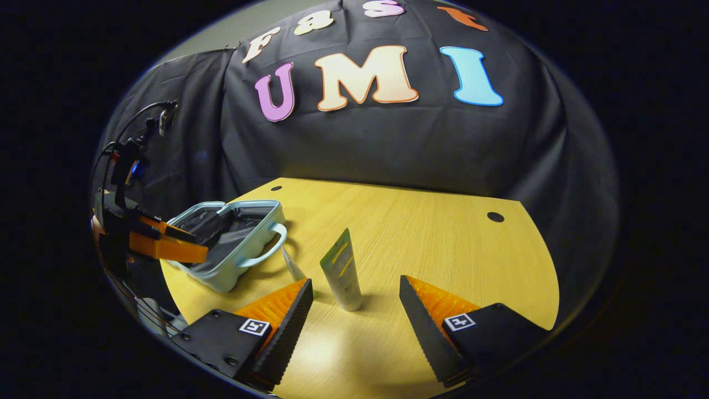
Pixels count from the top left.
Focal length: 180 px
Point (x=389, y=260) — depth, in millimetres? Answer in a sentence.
Point (x=389, y=260) lies at roughly 336 millimetres from the camera.

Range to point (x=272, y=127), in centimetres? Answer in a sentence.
The camera is separated from point (x=272, y=127) by 74.0 centimetres.

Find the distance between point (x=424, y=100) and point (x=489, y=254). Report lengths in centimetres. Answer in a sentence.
The vector from point (x=424, y=100) to point (x=489, y=254) has a length of 55.1 centimetres.

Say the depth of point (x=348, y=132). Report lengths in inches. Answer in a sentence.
Relative to the camera, point (x=348, y=132) sits at a depth of 24.7 inches.

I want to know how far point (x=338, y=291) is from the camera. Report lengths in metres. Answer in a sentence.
Measured from the camera, point (x=338, y=291) is 0.202 metres away.

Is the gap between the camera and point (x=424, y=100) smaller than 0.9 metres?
yes

